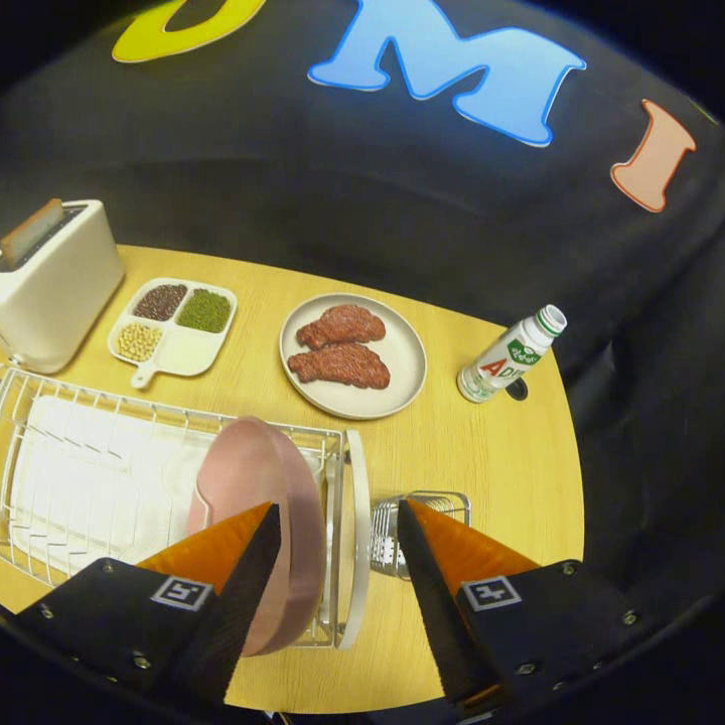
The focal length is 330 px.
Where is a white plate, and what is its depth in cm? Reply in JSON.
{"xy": [359, 404], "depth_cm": 38.9}
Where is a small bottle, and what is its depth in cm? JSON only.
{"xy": [521, 345], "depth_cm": 33.9}
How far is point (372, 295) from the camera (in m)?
0.517
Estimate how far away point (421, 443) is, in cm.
38.7
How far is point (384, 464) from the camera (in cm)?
35.7
